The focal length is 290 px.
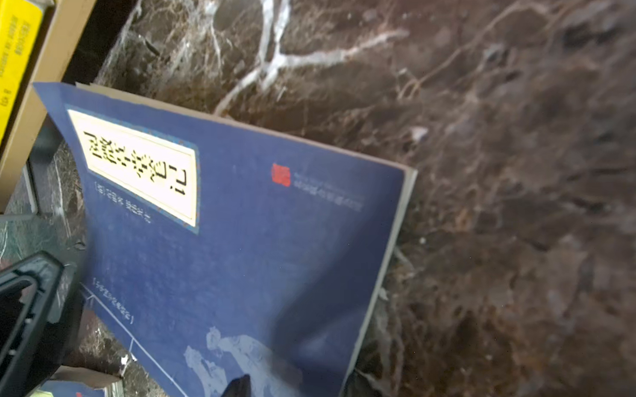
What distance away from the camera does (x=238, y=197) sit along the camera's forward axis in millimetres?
100

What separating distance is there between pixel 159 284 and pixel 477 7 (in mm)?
153

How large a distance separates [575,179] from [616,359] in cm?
3.7

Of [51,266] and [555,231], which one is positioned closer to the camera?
[555,231]

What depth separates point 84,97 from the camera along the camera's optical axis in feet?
0.43

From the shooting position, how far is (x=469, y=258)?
0.08 meters

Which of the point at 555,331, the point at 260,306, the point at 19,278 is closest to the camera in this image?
the point at 555,331

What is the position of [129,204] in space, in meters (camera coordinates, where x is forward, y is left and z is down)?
(0.139, 0.096, 0.003)

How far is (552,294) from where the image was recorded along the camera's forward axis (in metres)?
0.07

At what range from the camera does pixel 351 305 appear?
8.5cm

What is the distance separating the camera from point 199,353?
120 mm

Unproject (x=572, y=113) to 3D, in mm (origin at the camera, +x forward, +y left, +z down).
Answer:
(69, -54, -17)

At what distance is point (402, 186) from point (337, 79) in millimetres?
41

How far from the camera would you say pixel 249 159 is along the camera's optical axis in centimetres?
9.6

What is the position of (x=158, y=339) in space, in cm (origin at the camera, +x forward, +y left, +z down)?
(13.5, 8.2, 6.7)

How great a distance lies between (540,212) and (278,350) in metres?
0.09

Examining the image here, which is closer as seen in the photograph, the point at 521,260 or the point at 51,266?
the point at 521,260

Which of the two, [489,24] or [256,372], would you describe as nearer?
[489,24]

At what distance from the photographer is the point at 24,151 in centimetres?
18.5

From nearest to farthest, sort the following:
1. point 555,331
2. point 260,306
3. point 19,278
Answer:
point 555,331, point 260,306, point 19,278

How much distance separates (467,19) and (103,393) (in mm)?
260

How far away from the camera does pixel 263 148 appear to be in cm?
9.2

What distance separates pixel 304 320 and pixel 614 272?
0.248 feet
